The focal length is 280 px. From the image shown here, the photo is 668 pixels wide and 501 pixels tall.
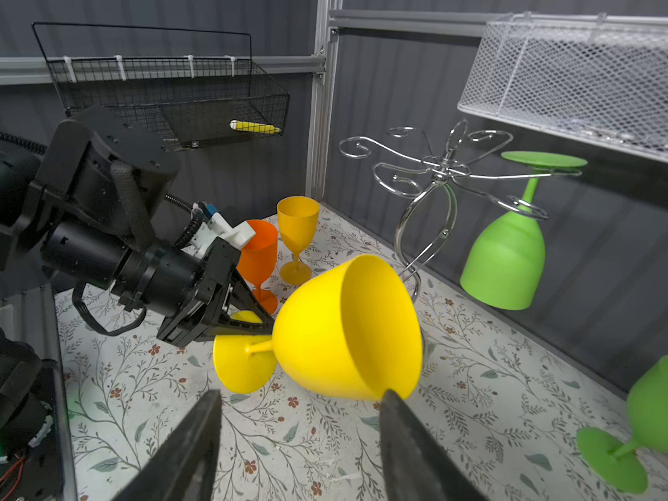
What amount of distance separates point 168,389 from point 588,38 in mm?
697

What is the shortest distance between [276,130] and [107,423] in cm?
54.5

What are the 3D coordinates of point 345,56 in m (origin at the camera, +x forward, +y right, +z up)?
(0.724, 0.024, 0.469)

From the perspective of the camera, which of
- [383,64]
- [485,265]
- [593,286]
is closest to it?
[485,265]

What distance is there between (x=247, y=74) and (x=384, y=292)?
60.3 cm

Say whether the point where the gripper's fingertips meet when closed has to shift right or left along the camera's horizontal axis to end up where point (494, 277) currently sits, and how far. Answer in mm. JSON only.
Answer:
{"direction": "right", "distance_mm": 207}

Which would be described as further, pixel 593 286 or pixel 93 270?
pixel 593 286

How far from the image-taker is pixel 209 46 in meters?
0.540

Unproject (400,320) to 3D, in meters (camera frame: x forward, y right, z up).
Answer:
(0.211, 0.046, -0.047)

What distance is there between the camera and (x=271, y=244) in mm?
454

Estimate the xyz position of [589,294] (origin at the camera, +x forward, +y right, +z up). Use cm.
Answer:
(54.7, 43.5, -7.1)

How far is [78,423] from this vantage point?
359 millimetres

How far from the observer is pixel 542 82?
389 millimetres

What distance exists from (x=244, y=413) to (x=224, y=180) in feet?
1.728

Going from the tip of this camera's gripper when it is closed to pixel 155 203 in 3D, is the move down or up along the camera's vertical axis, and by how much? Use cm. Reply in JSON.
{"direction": "up", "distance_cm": 8.1}

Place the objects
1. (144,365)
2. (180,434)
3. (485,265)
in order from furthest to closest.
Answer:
(144,365) > (485,265) > (180,434)

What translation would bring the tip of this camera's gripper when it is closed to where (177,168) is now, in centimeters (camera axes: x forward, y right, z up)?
(10.2, -10.5, 10.6)

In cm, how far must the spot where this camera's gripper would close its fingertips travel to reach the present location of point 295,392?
38.8

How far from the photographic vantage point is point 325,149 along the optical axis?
34.52 inches

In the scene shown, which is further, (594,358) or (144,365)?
(594,358)

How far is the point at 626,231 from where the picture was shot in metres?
0.485

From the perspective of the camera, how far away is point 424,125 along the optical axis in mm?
644

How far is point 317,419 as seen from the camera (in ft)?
1.378

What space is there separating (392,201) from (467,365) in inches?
15.86

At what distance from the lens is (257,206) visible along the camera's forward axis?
83.3cm

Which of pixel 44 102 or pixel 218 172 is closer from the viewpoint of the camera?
pixel 44 102

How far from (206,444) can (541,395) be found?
597 millimetres
